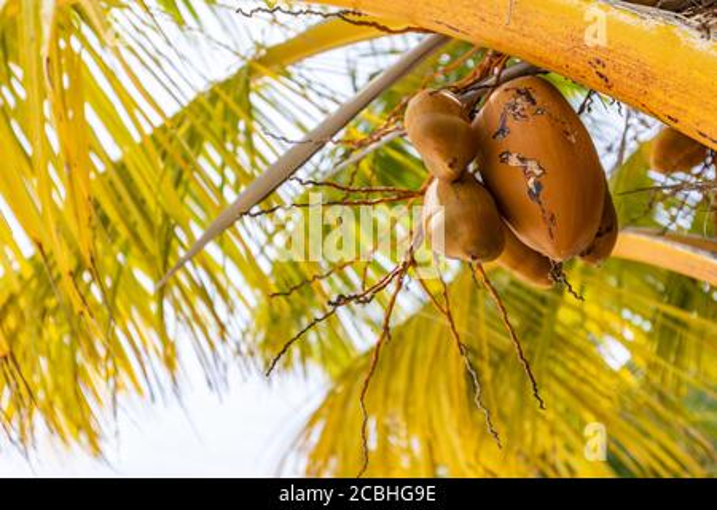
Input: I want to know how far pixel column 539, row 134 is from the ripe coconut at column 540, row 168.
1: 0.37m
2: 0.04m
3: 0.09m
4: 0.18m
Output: 2
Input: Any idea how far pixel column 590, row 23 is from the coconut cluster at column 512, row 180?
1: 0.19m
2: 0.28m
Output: 2
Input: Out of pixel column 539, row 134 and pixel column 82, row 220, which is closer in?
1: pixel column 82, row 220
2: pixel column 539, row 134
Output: 2
